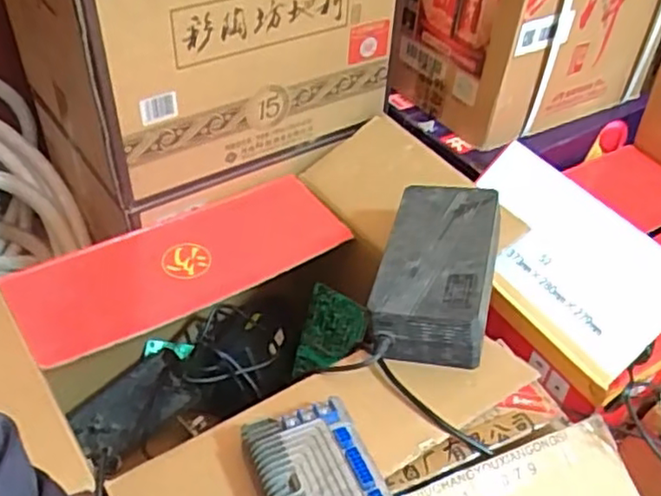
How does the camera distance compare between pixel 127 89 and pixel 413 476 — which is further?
pixel 127 89

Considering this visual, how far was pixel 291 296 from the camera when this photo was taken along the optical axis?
2.955 feet

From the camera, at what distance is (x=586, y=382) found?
0.674m

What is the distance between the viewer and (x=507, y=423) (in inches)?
23.08

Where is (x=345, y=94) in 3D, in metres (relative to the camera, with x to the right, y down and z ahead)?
(0.019, -0.193, 0.848)

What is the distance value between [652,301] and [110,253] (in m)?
0.572

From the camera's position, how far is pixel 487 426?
22.89 inches

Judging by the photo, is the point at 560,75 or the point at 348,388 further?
the point at 560,75

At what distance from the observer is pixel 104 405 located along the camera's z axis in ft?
2.785

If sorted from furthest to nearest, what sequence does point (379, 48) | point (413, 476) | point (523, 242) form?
point (379, 48) > point (523, 242) > point (413, 476)

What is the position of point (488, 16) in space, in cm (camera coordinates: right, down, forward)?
(18.5, -27.0, 78.0)

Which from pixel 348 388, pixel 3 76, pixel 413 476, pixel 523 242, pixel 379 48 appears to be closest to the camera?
pixel 413 476

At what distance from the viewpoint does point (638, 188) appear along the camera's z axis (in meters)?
0.888

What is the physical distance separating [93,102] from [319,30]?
0.260 meters

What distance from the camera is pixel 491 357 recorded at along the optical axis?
638 mm

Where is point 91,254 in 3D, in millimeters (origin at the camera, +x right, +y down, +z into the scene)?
(-265, 7, 750)

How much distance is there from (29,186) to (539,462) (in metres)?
0.762

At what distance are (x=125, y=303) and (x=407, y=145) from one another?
395mm

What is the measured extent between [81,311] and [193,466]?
0.223m

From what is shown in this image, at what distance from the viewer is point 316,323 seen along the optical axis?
852 mm

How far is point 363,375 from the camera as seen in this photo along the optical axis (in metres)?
0.615

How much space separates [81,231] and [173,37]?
0.387m

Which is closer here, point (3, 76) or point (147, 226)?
point (147, 226)
